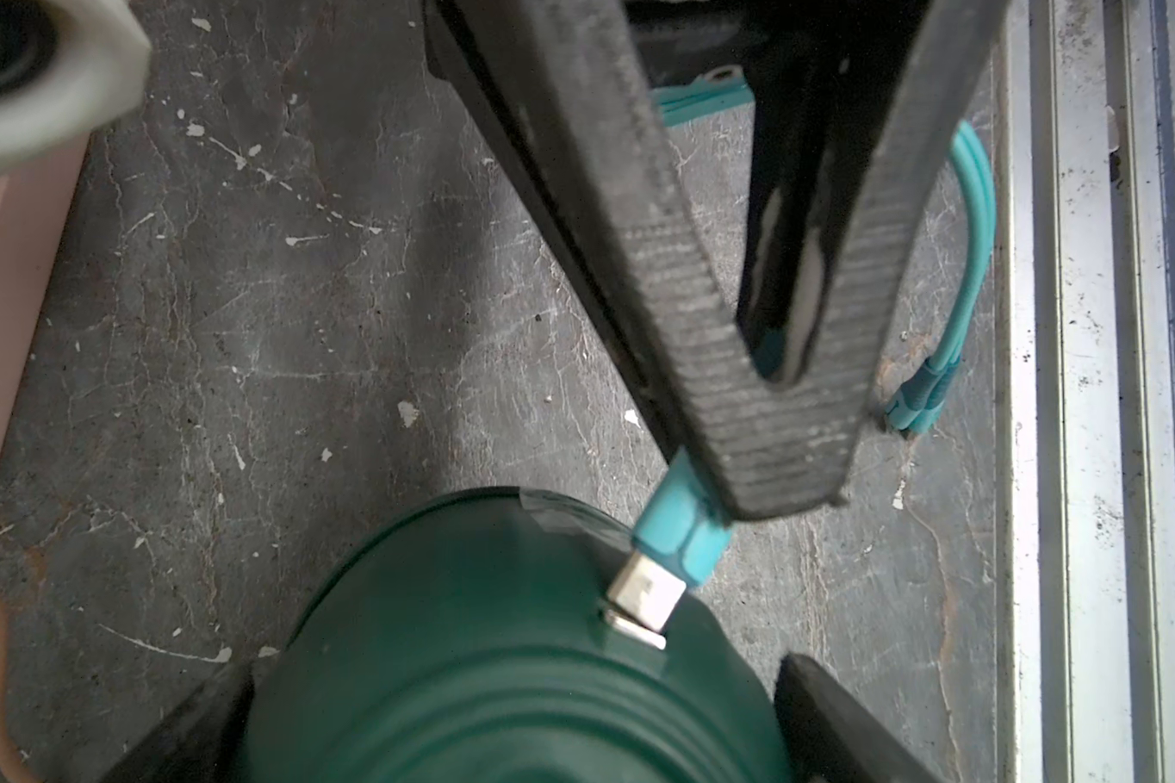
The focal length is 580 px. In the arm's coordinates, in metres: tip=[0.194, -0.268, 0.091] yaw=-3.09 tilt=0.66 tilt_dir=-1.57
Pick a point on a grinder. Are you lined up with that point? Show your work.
Grinder: pixel (497, 740)
Where the gripper would land if lowered vertically: (515, 700)
Error right in the image ≈ -0.004 m
Error up in the image ≈ 0.006 m, after correcting for the viewing angle (in raw pixels, the point is below the landing spot)
Image right, in the arm's axes = (cos(yaw), sin(yaw)) = (cos(-3.09), sin(-3.09)) = (-0.999, -0.052)
Image up, in the arm's axes = (-sin(yaw), cos(yaw)) = (0.052, -0.999)
Move = error right × image right + error up × image up = -0.004 × (-0.999, -0.052) + 0.006 × (0.052, -0.999) = (0.004, -0.006) m
New position = tip + move = (0.194, -0.268) + (0.004, -0.006) = (0.198, -0.274) m
Length of the move = √(0.004² + (-0.006)²) = 0.007 m
Lined up (within 0.02 m)? 0.007 < 0.02, so yes
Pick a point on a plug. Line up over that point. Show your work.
Plug: pixel (680, 526)
Where the gripper would land if lowered vertically: (515, 700)
Error right in the image ≈ 0.016 m
Error up in the image ≈ 0.028 m
Image right, in the arm's axes = (cos(yaw), sin(yaw)) = (cos(-3.09), sin(-3.09)) = (-0.999, -0.052)
Image up, in the arm's axes = (-sin(yaw), cos(yaw)) = (0.052, -0.999)
Move = error right × image right + error up × image up = 0.016 × (-0.999, -0.052) + 0.028 × (0.052, -0.999) = (-0.015, -0.029) m
New position = tip + move = (0.194, -0.268) + (-0.015, -0.029) = (0.179, -0.297) m
Length of the move = √((-0.015)² + (-0.029)²) = 0.033 m
Lined up before moving (within 0.02 m)? 0.033 ≥ 0.02, so no
